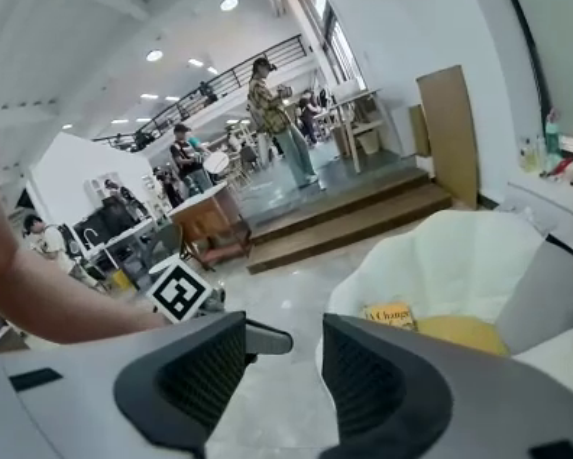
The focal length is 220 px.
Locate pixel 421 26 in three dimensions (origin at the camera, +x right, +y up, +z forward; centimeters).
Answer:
(92.5, 136.1, 98.4)

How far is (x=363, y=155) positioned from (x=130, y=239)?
3176 millimetres

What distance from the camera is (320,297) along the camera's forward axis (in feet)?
4.464

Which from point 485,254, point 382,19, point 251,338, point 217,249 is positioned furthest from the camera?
point 217,249

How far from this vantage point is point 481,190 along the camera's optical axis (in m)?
1.200

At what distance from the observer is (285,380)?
37.76 inches

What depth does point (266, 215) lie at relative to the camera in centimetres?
247.0

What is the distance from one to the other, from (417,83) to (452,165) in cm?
75.2

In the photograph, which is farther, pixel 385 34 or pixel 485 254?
pixel 385 34

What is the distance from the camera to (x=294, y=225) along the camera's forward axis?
204.9 centimetres

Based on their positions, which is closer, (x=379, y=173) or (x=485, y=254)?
(x=485, y=254)

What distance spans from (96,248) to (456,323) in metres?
4.424

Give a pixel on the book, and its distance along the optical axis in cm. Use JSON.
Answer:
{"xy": [391, 316], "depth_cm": 69.5}

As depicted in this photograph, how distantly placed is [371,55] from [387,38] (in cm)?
59.8

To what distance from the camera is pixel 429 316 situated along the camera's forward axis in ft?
2.292

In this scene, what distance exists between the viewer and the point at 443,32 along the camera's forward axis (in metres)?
0.839

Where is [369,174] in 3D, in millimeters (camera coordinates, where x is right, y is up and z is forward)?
(846, 552, 2095)

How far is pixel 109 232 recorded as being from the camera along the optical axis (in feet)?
10.810
